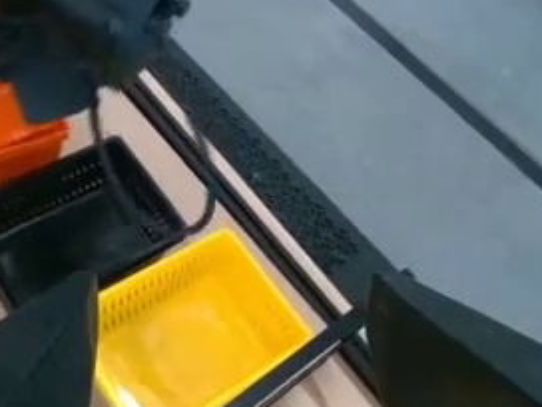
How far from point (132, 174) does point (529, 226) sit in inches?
66.60

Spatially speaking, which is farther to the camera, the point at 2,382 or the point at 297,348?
the point at 297,348

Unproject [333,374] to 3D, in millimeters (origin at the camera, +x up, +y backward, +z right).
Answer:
(-158, -615, 56)

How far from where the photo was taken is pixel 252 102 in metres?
2.004

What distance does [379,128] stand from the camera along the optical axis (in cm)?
208.4

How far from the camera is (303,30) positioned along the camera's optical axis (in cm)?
227.6

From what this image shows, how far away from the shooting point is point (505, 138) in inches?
87.10

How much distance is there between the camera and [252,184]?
3.486 feet

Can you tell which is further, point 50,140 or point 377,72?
point 377,72

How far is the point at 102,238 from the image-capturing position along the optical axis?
57.0 centimetres

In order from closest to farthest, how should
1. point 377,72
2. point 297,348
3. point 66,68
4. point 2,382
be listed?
point 2,382 → point 66,68 → point 297,348 → point 377,72

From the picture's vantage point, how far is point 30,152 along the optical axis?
538 mm

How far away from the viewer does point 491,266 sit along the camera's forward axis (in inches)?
74.45

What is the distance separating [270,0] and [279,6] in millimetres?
45

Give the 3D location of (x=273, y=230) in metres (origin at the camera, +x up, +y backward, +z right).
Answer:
(-0.027, -0.670, 0.001)

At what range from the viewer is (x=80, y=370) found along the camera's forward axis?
0.088 metres

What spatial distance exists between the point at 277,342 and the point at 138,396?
119mm

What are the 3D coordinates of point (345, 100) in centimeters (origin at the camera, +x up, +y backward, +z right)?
(33.2, -211.7, 23.2)

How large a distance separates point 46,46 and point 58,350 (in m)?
0.363

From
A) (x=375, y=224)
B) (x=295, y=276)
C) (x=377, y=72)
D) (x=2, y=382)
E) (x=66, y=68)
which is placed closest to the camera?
(x=2, y=382)

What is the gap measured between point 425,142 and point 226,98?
109.9cm

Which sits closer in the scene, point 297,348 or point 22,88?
point 22,88

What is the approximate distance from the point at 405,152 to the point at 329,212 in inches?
41.25
